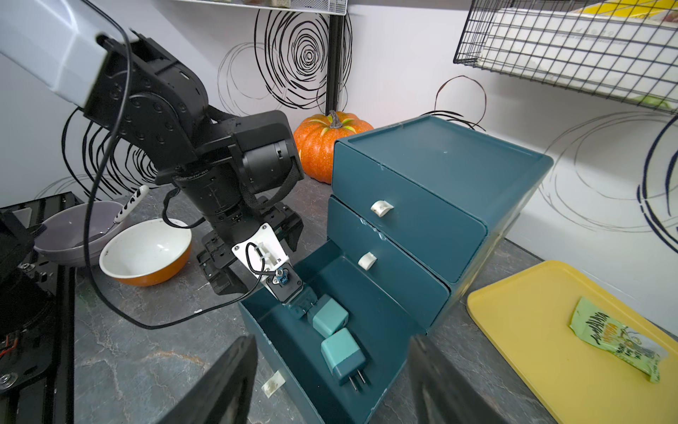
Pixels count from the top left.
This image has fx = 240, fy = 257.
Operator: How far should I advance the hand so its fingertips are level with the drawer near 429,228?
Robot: Around 0.133 meters forward.
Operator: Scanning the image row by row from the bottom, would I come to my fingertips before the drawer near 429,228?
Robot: Yes.
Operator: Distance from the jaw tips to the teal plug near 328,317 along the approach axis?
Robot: About 0.168 meters.
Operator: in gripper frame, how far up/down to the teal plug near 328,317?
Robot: It's 0.179 meters down.
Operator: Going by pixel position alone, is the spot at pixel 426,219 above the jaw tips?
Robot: Yes.
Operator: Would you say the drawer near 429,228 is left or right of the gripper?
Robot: For the drawer near 429,228, it's right.
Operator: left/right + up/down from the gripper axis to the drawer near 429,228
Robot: Shift 0.091 meters right and 0.027 meters down.
